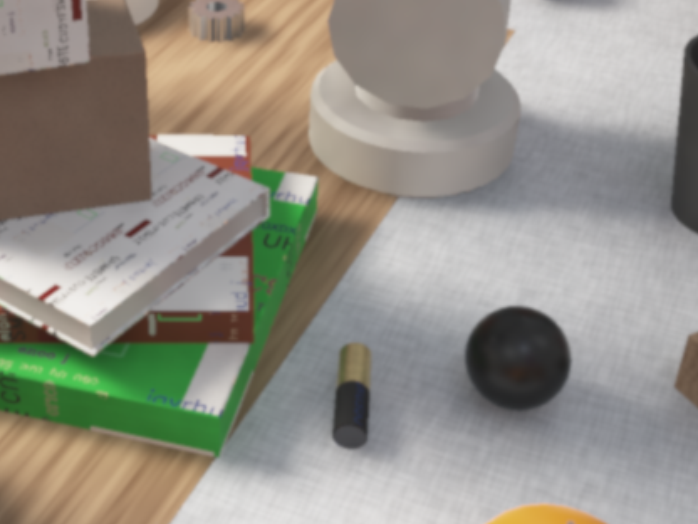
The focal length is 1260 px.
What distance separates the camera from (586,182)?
2.240 feet

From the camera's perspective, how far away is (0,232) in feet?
1.72

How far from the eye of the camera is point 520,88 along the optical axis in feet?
2.49

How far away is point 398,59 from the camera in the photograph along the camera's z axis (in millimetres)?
619

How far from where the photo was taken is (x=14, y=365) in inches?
19.97

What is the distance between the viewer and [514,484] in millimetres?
508

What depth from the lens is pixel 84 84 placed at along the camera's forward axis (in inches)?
19.77

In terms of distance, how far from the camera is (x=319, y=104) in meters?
0.67
